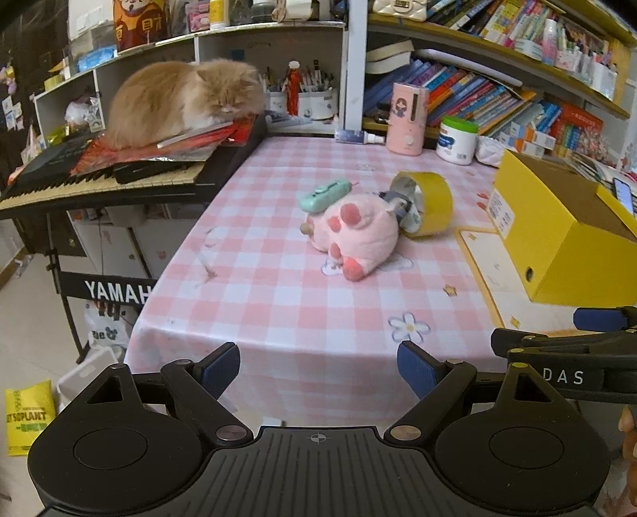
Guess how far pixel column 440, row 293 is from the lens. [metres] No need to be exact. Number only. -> 0.30
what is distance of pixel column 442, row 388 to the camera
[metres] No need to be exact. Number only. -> 0.08
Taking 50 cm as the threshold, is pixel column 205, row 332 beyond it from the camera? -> no
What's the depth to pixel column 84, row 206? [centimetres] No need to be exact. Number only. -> 50
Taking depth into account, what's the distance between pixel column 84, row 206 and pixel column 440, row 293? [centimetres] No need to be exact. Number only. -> 71
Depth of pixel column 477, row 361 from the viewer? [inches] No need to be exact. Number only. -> 10
